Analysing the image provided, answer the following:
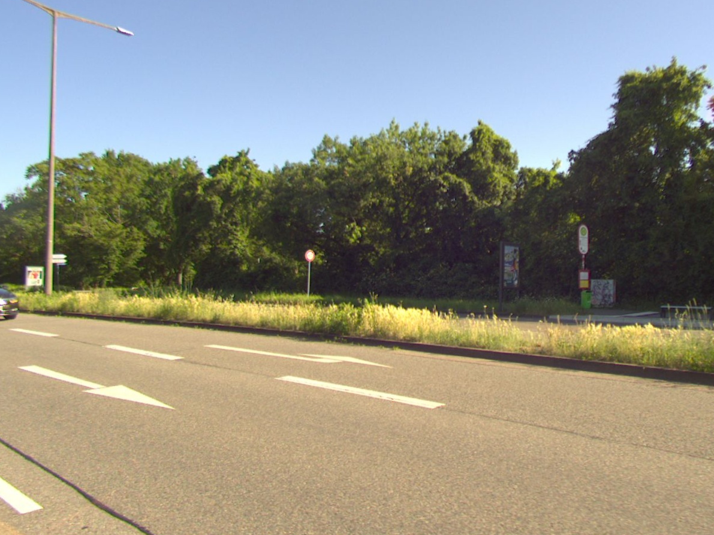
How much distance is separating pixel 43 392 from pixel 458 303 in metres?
26.9

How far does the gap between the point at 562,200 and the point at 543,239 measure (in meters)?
2.36

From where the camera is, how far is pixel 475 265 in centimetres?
3660

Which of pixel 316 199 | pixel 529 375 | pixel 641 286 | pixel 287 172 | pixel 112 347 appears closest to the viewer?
pixel 529 375

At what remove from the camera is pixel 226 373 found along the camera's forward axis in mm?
11006

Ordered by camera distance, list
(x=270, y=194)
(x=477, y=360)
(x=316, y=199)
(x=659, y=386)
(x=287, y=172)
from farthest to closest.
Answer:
(x=270, y=194) > (x=287, y=172) > (x=316, y=199) > (x=477, y=360) > (x=659, y=386)

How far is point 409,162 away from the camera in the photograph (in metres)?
40.9

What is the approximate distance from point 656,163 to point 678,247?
461 cm

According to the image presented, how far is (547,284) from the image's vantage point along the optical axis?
98.3ft

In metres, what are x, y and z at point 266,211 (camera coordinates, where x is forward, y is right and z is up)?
(40.39, -5.79, 3.62)

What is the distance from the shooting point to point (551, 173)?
33.8m

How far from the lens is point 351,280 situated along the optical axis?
4237 cm

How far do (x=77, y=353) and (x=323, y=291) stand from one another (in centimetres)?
2888

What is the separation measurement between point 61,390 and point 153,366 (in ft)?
7.50

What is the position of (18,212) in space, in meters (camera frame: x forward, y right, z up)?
(84.20, -43.49, 7.00)

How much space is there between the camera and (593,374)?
8.80 meters

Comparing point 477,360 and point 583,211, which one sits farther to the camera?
point 583,211

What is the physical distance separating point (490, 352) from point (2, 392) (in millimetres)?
7782

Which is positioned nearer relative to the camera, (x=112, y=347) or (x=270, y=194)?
(x=112, y=347)

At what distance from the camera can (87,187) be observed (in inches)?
3168

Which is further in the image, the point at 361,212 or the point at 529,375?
the point at 361,212

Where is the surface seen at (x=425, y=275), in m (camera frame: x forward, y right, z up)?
(36.96, 4.30, -0.52)

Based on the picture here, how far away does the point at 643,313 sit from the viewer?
26.9 metres
